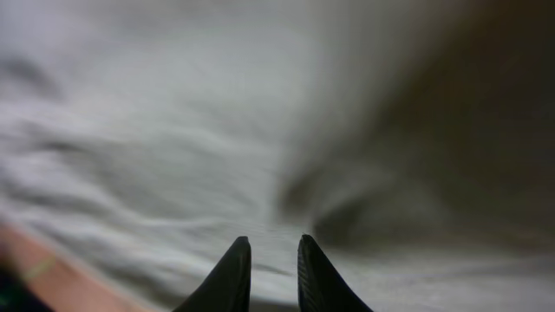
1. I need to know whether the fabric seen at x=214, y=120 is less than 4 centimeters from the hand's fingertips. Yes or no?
no
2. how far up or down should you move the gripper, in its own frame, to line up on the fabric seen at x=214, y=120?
up 3.2 centimeters
